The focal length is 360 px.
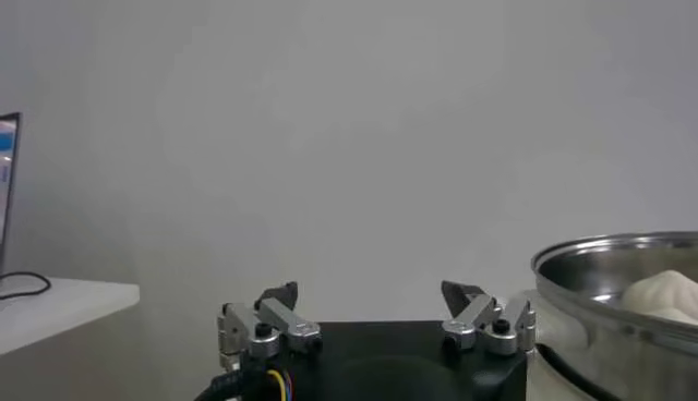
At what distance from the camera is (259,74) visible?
2.132ft

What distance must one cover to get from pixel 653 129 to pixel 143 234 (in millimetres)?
931

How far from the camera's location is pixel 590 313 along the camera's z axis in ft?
0.833

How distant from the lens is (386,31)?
2.018 feet

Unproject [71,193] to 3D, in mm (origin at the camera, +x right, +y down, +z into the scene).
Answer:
(-556, -26, 714)

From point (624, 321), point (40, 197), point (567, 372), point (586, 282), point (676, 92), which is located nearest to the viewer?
point (624, 321)

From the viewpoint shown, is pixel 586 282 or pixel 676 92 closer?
pixel 586 282

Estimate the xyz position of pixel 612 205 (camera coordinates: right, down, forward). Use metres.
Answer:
(0.447, -0.002, 0.606)

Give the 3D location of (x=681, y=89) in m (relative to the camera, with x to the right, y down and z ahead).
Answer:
(0.534, -0.187, 0.574)

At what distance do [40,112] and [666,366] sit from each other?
0.984 metres

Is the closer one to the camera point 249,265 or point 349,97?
point 349,97

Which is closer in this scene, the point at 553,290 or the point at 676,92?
the point at 553,290

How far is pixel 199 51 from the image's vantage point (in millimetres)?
659

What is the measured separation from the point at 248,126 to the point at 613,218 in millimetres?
660

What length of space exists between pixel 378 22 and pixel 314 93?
0.163 metres

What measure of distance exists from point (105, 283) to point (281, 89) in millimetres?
412

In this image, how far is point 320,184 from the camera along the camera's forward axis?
65.7 centimetres

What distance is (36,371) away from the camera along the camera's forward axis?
0.757 metres

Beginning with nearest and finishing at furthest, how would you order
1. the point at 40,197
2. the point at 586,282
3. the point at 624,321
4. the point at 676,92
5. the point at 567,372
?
the point at 624,321 → the point at 567,372 → the point at 586,282 → the point at 676,92 → the point at 40,197

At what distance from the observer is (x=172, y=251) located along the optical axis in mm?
700

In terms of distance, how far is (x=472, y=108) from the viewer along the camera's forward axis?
0.615 metres

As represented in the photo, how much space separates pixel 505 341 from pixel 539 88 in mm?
574

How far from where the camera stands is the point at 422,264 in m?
0.649
